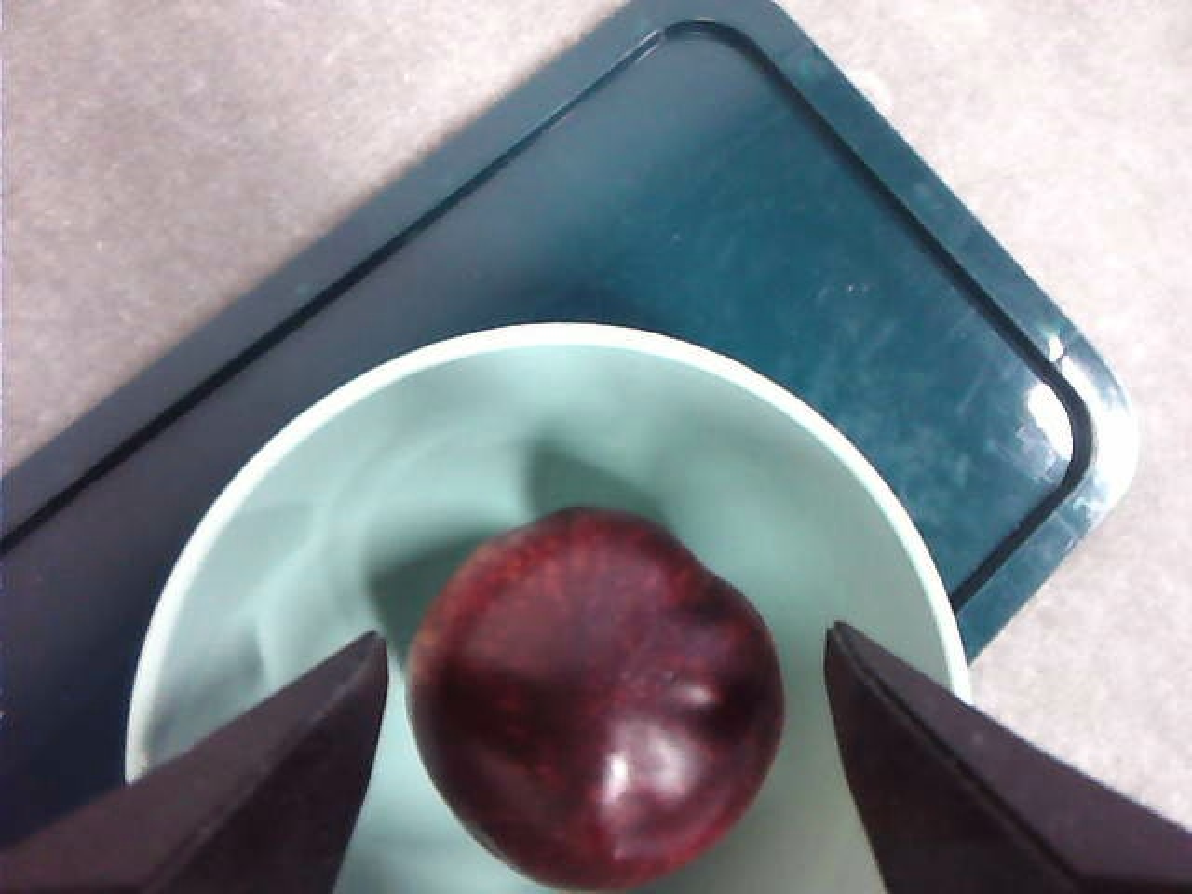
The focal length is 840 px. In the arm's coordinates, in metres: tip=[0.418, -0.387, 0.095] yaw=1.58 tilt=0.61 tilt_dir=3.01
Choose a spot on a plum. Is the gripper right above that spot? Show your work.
Plum: pixel (596, 701)
Where the gripper would land: (616, 651)
Offset right in the picture ≈ -0.003 m
Offset up in the picture ≈ -0.007 m
Picture right, in the arm's axes = (cos(yaw), sin(yaw)) = (cos(1.58), sin(1.58)) = (-0.009, 1.000)
Picture up, in the arm's axes = (-sin(yaw), cos(yaw)) = (-1.000, -0.009)
Move = offset right × picture right + offset up × picture up = -0.003 × (-0.009, 1.000) + (-0.007) × (-1.000, -0.009) = (0.007, -0.003) m
Target = tip + move = (0.418, -0.387) + (0.007, -0.003) = (0.425, -0.390) m
Length of the move = √(0.007² + (-0.003)²) = 0.008 m
Lined up (within 0.02 m)? 0.008 < 0.02, so yes
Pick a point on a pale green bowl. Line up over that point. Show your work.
Pale green bowl: pixel (561, 401)
Where the gripper would land: (616, 651)
Offset right in the picture ≈ -0.008 m
Offset up in the picture ≈ 0.044 m
Picture right, in the arm's axes = (cos(yaw), sin(yaw)) = (cos(1.58), sin(1.58)) = (-0.009, 1.000)
Picture up, in the arm's axes = (-sin(yaw), cos(yaw)) = (-1.000, -0.009)
Move = offset right × picture right + offset up × picture up = -0.008 × (-0.009, 1.000) + 0.044 × (-1.000, -0.009) = (-0.044, -0.008) m
Target = tip + move = (0.418, -0.387) + (-0.044, -0.008) = (0.374, -0.395) m
Length of the move = √((-0.044)² + (-0.008)²) = 0.045 m
Lined up already (within 0.02 m)? 0.045 ≥ 0.02, so no
